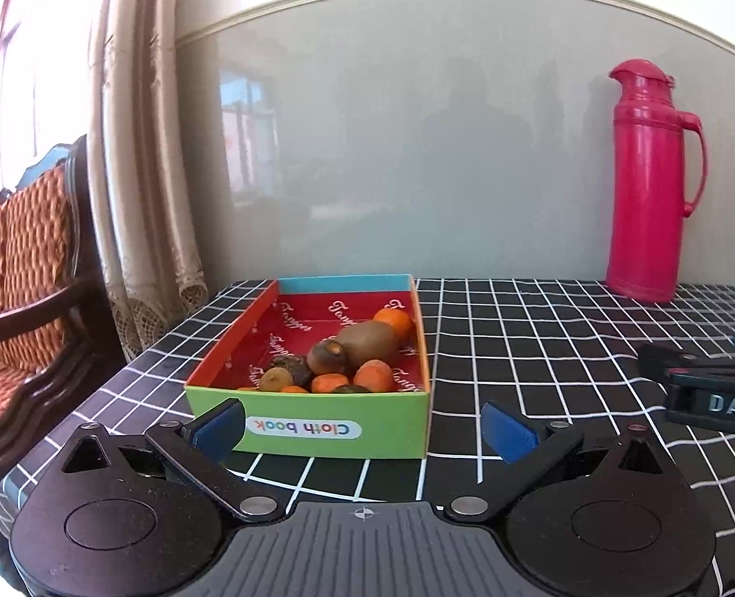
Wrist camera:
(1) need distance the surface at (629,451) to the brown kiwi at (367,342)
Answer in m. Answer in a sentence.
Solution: From the surface at (629,451) to the brown kiwi at (367,342) it is 0.254 meters.
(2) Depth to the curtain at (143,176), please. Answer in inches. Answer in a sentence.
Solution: Relative to the camera, the curtain at (143,176) sits at a depth of 21.9 inches.
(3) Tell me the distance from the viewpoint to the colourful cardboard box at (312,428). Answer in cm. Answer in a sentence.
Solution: The colourful cardboard box at (312,428) lies at roughly 22.0 centimeters from the camera.
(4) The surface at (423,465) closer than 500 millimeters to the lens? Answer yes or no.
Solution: Yes.
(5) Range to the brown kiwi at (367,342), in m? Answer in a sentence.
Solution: From the viewpoint of this photo, the brown kiwi at (367,342) is 0.314 meters away.
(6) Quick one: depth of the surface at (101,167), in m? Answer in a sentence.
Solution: Along the camera's viewing axis, the surface at (101,167) is 0.500 meters out.
